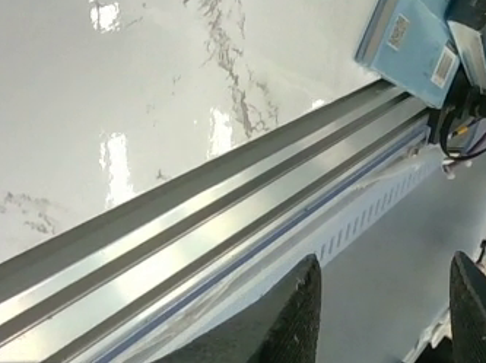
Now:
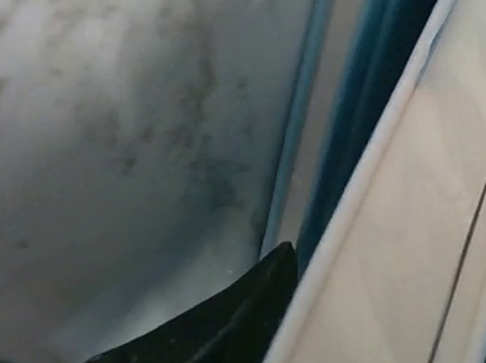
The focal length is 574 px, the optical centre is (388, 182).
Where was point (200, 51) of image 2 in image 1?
out of view
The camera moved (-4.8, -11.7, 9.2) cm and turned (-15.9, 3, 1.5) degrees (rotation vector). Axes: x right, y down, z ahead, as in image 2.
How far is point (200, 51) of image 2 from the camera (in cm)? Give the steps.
Same point in image 1: out of view, so can't triangulate
Depth by eye: about 9.0 cm
